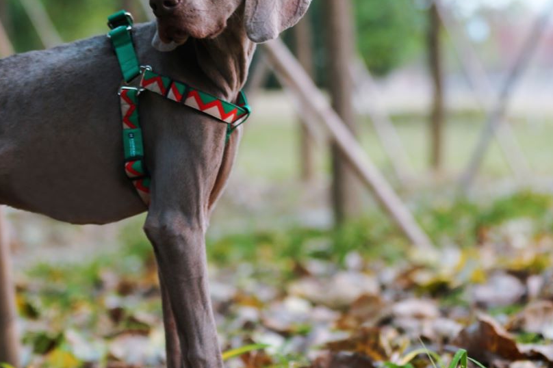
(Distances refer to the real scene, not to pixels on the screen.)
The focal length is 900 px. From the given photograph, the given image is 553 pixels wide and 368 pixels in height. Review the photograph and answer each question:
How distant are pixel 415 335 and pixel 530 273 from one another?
4.42 ft

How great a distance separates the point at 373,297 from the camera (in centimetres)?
452

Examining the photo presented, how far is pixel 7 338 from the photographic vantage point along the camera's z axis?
4.25 metres

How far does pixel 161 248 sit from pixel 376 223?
522 cm

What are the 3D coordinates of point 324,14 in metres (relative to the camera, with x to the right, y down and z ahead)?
(0.43, -1.54, 8.07)

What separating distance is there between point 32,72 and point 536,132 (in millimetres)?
23426

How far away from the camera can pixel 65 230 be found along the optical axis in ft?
36.5

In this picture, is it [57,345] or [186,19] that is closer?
[186,19]

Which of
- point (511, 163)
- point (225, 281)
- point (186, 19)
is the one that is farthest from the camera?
point (511, 163)

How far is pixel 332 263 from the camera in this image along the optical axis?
6.60 m

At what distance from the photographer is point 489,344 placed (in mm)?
3375

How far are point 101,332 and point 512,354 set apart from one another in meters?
2.54

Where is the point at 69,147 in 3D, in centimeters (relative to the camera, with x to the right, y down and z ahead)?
(-65, -12, 286)

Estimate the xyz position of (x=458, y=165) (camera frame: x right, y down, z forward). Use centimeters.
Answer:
(362, -37, 1768)

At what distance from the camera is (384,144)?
1329 cm

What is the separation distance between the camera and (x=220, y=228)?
9.78 m

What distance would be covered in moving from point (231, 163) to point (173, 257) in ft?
1.44

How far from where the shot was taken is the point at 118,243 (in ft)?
31.8

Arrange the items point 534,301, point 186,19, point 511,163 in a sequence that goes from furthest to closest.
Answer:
1. point 511,163
2. point 534,301
3. point 186,19

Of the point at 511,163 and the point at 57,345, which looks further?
the point at 511,163

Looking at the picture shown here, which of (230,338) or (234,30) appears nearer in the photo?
(234,30)

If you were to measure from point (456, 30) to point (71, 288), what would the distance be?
25.1ft

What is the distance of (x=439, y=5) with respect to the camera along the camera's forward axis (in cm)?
1186
